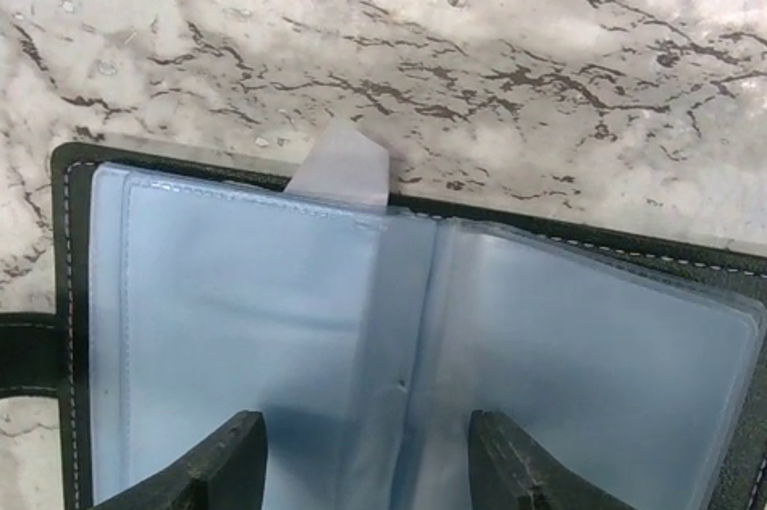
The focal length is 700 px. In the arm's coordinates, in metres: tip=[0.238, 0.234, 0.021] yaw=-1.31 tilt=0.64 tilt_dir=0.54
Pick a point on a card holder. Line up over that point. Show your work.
Card holder: pixel (422, 368)
Where the gripper would land: (370, 424)
Offset right in the image ~ 0.012 m
Offset up in the image ~ 0.012 m
Image right, in the arm's axes = (cos(yaw), sin(yaw)) = (cos(-1.31), sin(-1.31)) = (0.258, -0.966)
Image up, in the arm's axes = (-sin(yaw), cos(yaw)) = (0.966, 0.258)
Move = offset right * image right + offset up * image up = 0.012 * (0.258, -0.966) + 0.012 * (0.966, 0.258) = (0.015, -0.008) m
New position = tip + move = (0.238, 0.234) + (0.015, -0.008) = (0.253, 0.226) m
Length of the move = sqrt(0.015**2 + (-0.008)**2) = 0.017 m
Already lined up (within 0.02 m)? 0.017 < 0.02, so yes
